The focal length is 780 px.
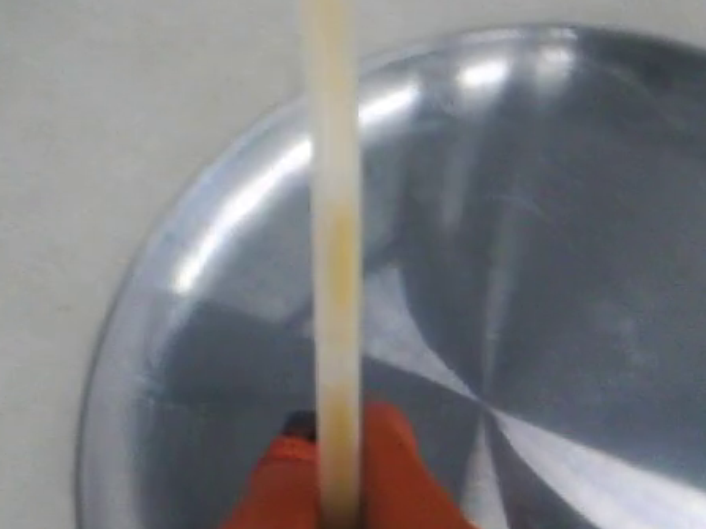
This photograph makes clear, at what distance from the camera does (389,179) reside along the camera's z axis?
27.2 cm

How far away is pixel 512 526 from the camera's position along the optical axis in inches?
8.67

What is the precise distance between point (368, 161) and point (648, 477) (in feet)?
0.44

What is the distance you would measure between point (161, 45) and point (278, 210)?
0.358 ft

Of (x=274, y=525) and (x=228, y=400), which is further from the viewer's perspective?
(x=228, y=400)

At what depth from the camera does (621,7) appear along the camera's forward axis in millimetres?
283

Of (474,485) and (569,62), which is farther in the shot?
(569,62)

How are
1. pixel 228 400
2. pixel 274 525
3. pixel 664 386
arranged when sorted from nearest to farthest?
pixel 274 525 → pixel 664 386 → pixel 228 400

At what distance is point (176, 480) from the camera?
251 millimetres

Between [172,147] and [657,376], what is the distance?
0.647 feet

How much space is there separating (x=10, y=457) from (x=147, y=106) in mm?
147

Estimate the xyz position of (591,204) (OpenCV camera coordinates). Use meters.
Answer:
(0.076, -0.019, 0.252)

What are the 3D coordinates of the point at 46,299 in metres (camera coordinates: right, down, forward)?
(-0.118, 0.013, 0.299)

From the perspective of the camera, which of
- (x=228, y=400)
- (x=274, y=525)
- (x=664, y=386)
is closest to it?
(x=274, y=525)

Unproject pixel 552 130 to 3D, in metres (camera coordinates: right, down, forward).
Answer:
(0.067, -0.045, 0.264)

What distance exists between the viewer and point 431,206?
26.5cm

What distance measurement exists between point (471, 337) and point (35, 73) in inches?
9.17

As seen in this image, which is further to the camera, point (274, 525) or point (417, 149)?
point (417, 149)

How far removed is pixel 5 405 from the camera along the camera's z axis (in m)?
0.28

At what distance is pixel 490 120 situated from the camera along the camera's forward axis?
271 mm

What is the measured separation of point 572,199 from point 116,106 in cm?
19.2

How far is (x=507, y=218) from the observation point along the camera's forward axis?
25.7 cm

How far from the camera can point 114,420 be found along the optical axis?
26.0 centimetres
